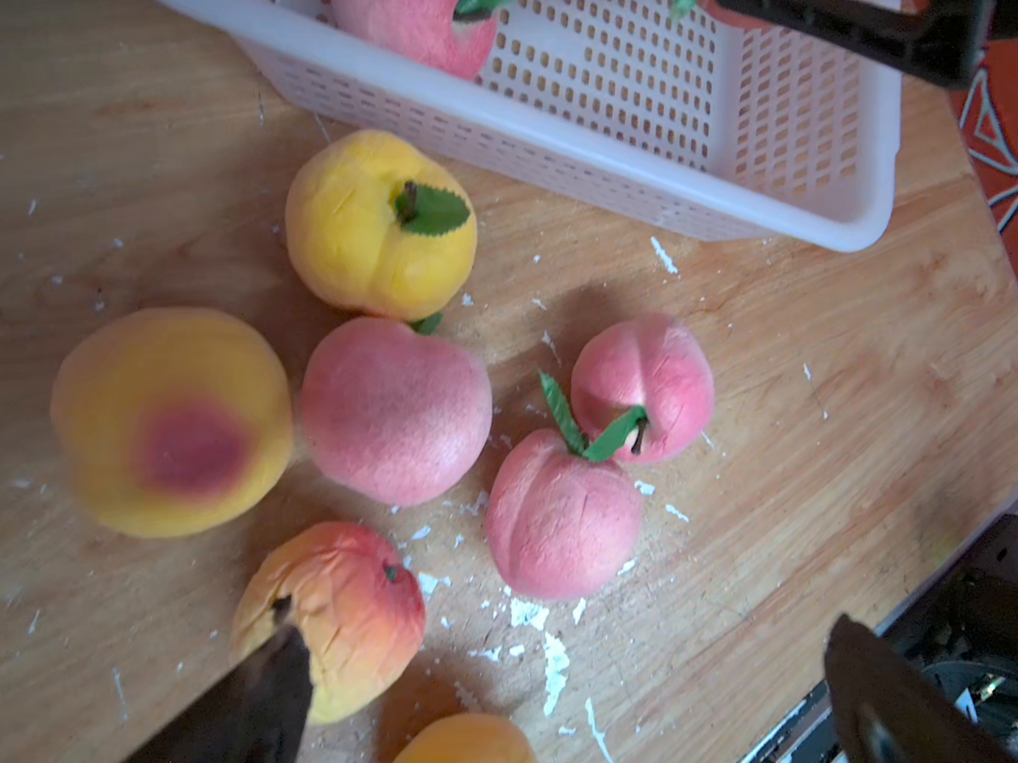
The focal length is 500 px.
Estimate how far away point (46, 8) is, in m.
0.223
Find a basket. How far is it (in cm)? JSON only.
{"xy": [713, 130], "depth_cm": 35.1}
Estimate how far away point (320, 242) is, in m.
0.195
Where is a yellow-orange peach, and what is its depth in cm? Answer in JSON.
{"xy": [355, 604], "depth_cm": 18.6}
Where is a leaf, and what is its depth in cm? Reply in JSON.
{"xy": [600, 451], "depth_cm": 22.7}
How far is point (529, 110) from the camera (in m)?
0.188
